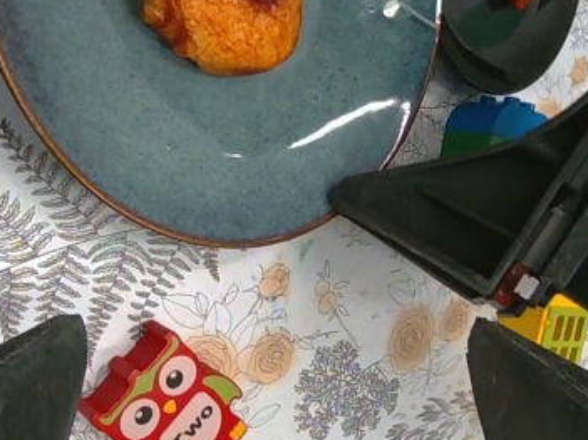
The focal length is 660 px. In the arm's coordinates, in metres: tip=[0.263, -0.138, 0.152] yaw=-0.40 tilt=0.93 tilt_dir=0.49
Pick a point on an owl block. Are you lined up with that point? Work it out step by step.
Owl block: at (159, 404)
Where the gripper would land if lowered vertically: (55, 249)
Offset right in the picture: about 0.033 m
Offset up in the picture: about -0.068 m
Picture right, in the arm's axes = (cos(yaw), sin(yaw)) = (cos(-0.40), sin(-0.40)) = (0.921, -0.389)
Picture up, in the arm's axes = (-sin(yaw), cos(yaw)) = (0.389, 0.921)
Move = offset right * picture right + offset up * picture up = 0.033 * (0.921, -0.389) + (-0.068) * (0.389, 0.921) = (0.004, -0.075) m
Target = tip + move = (0.263, -0.138) + (0.004, -0.075) = (0.267, -0.213) m
Length of the move = sqrt(0.004^2 + (-0.075)^2) = 0.075 m
Lined up (within 0.02 m)? 0.075 >= 0.02, so no
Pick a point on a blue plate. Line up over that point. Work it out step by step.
Blue plate: at (232, 161)
Where the gripper would land if lowered vertically: (55, 249)
Offset right in the picture: about 0.072 m
Offset up in the picture: about 0.030 m
Picture right, in the arm's axes = (cos(yaw), sin(yaw)) = (cos(-0.40), sin(-0.40)) = (0.921, -0.389)
Picture up, in the arm's axes = (-sin(yaw), cos(yaw)) = (0.389, 0.921)
Move = offset right * picture right + offset up * picture up = 0.072 * (0.921, -0.389) + 0.030 * (0.389, 0.921) = (0.078, 0.000) m
Target = tip + move = (0.263, -0.138) + (0.078, 0.000) = (0.341, -0.138) m
Length of the move = sqrt(0.078^2 + 0.000^2) = 0.078 m
Lined up already (within 0.02 m)? 0.078 >= 0.02, so no
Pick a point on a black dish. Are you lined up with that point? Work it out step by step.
Black dish: at (503, 47)
Where the gripper would land if lowered vertically: (55, 249)
Offset right in the picture: about 0.260 m
Offset up in the picture: about 0.089 m
Picture right, in the arm's axes = (cos(yaw), sin(yaw)) = (cos(-0.40), sin(-0.40)) = (0.921, -0.389)
Picture up, in the arm's axes = (-sin(yaw), cos(yaw)) = (0.389, 0.921)
Move = offset right * picture right + offset up * picture up = 0.260 * (0.921, -0.389) + 0.089 * (0.389, 0.921) = (0.274, -0.019) m
Target = tip + move = (0.263, -0.138) + (0.274, -0.019) = (0.537, -0.157) m
Length of the move = sqrt(0.274^2 + (-0.019)^2) = 0.275 m
Lined up (within 0.02 m)? 0.275 >= 0.02, so no
